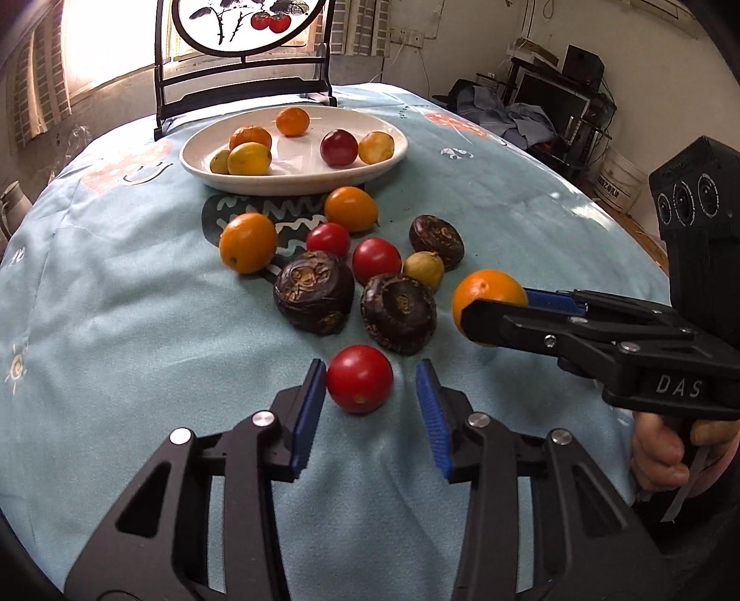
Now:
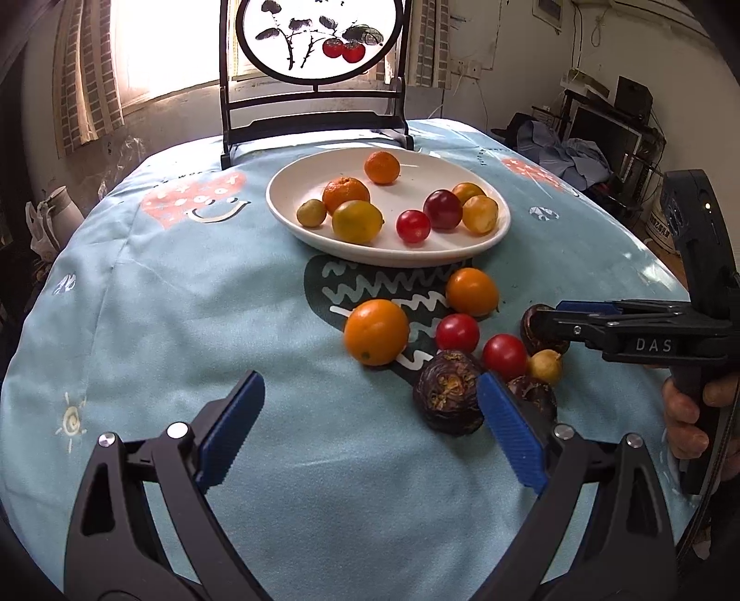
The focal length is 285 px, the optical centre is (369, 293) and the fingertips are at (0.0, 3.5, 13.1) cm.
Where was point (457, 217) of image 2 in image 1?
[352, 153]
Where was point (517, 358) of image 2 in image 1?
[388, 259]
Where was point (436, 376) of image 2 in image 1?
[291, 271]
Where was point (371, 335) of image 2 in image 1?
[238, 242]
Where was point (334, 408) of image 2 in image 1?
[209, 313]
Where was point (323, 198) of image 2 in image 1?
[229, 147]
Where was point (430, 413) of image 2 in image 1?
[283, 305]
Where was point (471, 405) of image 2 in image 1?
[322, 295]
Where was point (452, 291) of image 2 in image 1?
[328, 208]
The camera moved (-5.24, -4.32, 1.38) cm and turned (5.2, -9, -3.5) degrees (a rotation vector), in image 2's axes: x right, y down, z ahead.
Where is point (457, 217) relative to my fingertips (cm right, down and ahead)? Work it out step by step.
In image 1: (352, 153)
Lens distortion: too large to triangulate
Estimated depth ≈ 25.7 cm
Right of the camera ≈ 8.3 cm
Down from the camera ≈ -7.3 cm
Offset = (right, down, depth) − fingertips = (8.3, -7.3, 25.7) − (0.0, 3.5, 13.1) = (8.3, -10.8, 12.6) cm
Would closing now pinch that exact spot? no
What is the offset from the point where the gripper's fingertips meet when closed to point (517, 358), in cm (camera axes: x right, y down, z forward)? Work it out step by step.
In image 1: (388, 259)
Lens distortion: too large to triangulate
Estimated depth ≈ 15.1 cm
Right of the camera ≈ 8.9 cm
Down from the camera ≈ 3.9 cm
Offset = (right, down, depth) − fingertips = (8.9, 3.9, 15.1) − (0.0, 3.5, 13.1) = (8.9, 0.4, 2.0) cm
Would closing now pinch that exact spot? no
